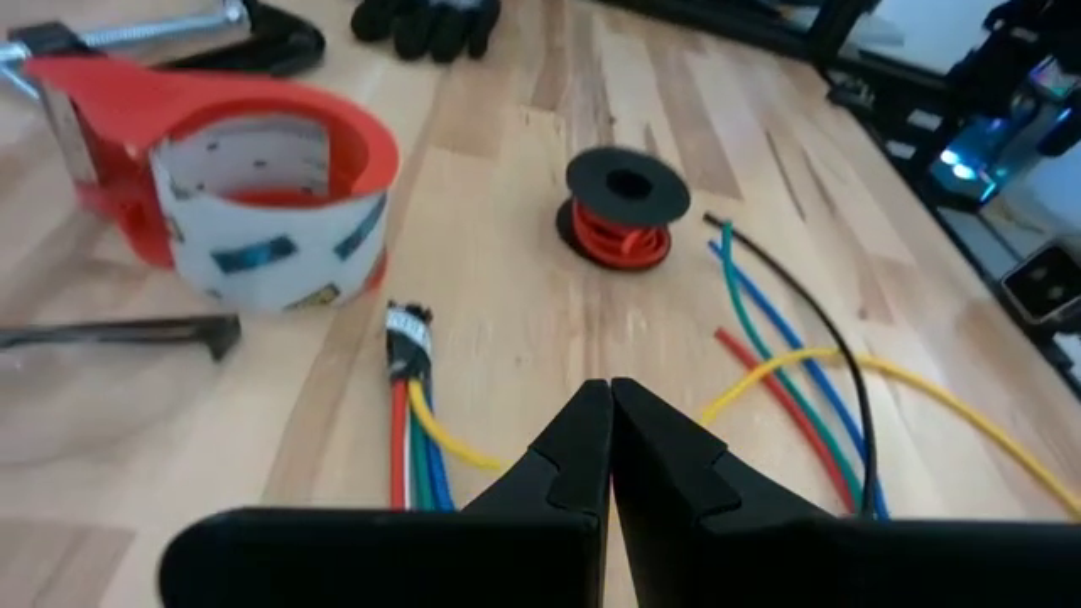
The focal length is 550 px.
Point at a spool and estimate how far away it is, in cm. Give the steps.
Location: (629, 200)
Edges: (571, 193), (667, 225)
Size in the image = sqrt((667 - 571)^2 + (225 - 193)^2) = 101 px
True size: about 5.1 cm
Distance = focal length * true size / size in the image = 550 * 5.1 / 101 = 27.8 cm
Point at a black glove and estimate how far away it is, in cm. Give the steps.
Location: (441, 27)
Edges: (353, 31), (490, 31)
Size in the image = 490 - 353 = 137 px
True size: about 10.7 cm
Distance = focal length * true size / size in the image = 550 * 10.7 / 137 = 43.0 cm
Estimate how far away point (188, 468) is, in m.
0.175
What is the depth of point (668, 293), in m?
0.297
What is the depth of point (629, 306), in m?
0.281
